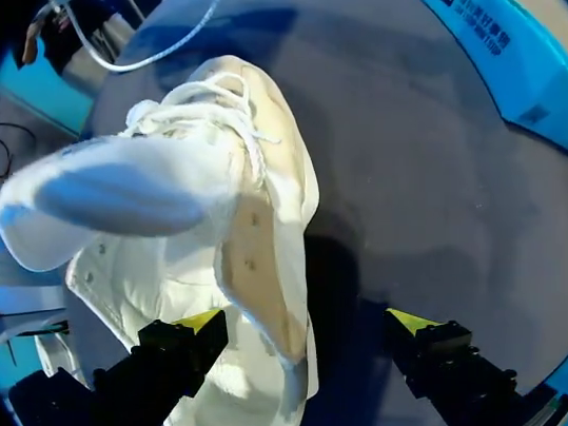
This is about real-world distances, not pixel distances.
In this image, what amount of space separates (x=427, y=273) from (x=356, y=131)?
5.29 inches

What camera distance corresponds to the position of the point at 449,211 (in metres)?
0.153

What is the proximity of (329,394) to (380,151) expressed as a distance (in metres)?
0.214

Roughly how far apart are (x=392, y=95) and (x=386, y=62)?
56 mm

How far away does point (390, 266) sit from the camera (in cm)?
15.2

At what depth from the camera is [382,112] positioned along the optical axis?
0.178 metres

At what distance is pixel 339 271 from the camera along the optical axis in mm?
157

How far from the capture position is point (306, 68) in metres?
0.200

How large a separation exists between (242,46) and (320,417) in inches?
16.15

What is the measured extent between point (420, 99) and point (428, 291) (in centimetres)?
18.9

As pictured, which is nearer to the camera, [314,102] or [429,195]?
[429,195]

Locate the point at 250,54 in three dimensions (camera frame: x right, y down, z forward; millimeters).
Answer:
(-45, -191, 215)

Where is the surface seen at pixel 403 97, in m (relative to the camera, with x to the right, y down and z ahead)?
(0.116, -0.121, 0.179)

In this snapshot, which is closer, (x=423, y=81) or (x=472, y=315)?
(x=472, y=315)

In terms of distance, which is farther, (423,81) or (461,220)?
(423,81)

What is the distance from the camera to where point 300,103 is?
0.190 metres

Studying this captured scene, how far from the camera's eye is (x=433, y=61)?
0.186m

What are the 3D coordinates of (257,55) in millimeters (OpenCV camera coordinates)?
(-36, -187, 213)

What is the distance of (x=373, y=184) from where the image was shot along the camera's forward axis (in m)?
0.166

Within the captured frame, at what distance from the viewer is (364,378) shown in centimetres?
13.6

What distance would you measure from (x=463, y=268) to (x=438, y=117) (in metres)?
0.150
